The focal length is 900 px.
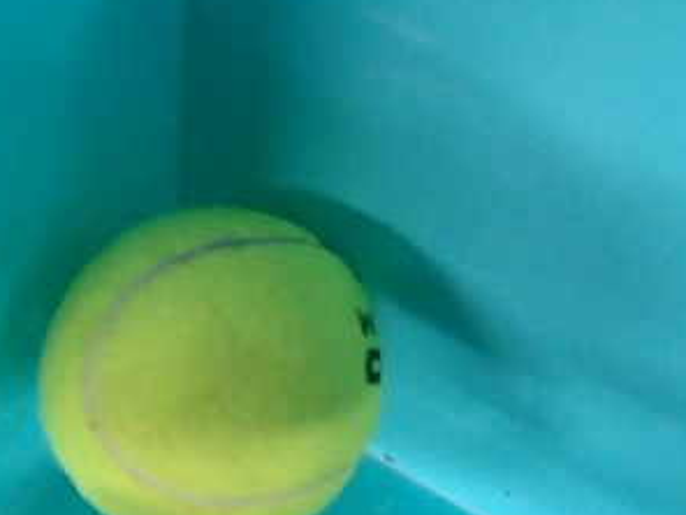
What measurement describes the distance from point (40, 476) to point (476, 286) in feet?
0.372

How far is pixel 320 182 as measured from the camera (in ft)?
0.599

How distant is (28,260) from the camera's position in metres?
0.172

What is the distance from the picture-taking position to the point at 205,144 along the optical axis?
0.192 metres

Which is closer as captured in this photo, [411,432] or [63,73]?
[63,73]

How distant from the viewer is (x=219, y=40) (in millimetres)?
173

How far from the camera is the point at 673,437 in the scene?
0.176m

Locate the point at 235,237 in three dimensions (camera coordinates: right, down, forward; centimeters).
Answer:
(-2.0, -0.4, 16.6)

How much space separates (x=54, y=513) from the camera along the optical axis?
0.210 m

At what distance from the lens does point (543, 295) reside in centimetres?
17.1

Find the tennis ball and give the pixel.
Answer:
[209,379]

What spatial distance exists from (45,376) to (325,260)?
0.057 meters

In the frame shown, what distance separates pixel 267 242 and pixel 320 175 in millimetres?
23

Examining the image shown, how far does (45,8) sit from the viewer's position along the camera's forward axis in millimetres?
143

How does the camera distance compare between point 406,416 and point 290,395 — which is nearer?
point 290,395

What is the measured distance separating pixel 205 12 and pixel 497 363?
3.62 inches

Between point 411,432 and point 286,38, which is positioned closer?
point 286,38

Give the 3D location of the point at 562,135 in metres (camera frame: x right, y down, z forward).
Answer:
(0.036, -0.020, 0.149)
